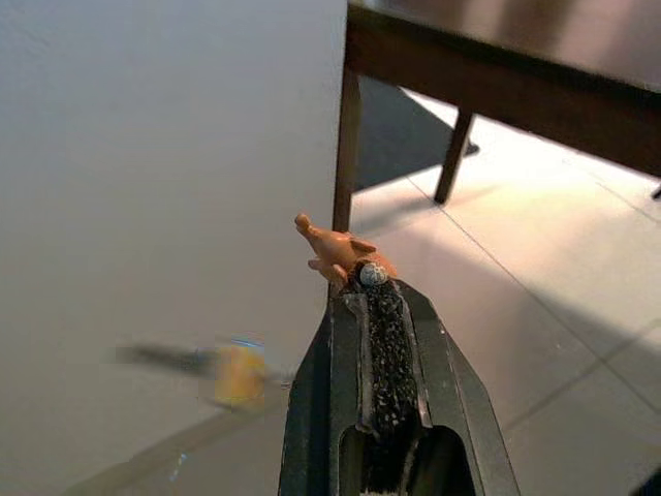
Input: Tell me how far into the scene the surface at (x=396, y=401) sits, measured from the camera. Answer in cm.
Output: Its depth is about 6.9 centimetres.
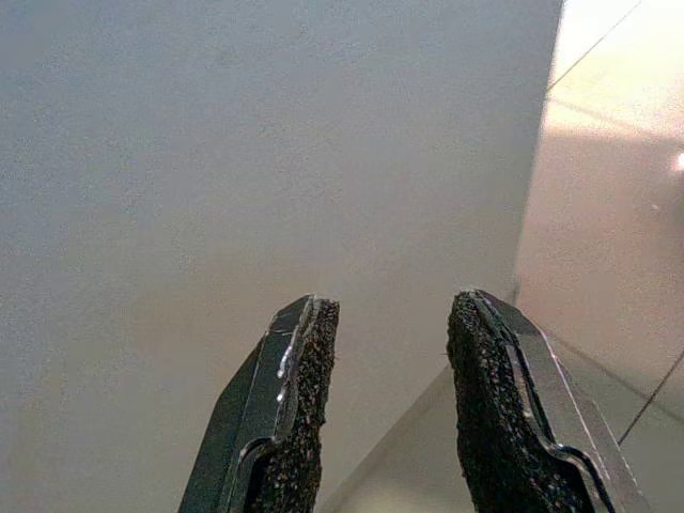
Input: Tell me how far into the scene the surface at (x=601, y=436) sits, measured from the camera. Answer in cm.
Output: Its depth is about 6.5 centimetres.
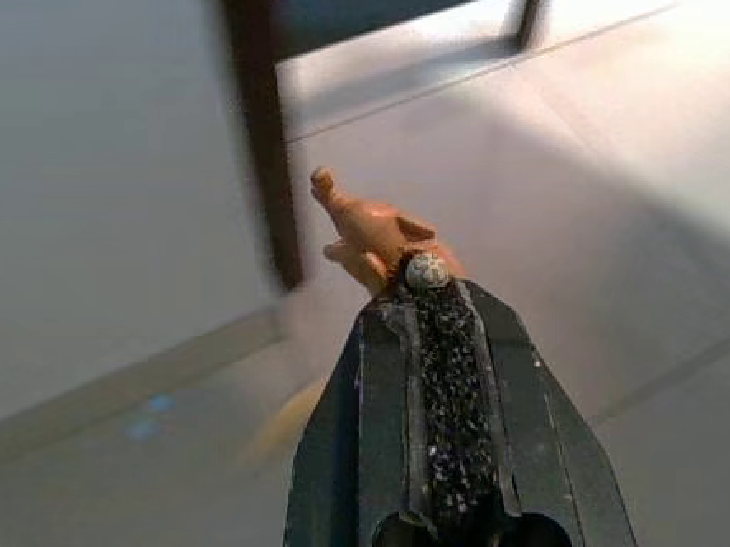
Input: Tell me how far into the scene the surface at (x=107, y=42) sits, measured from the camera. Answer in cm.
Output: Its depth is about 40.6 centimetres.
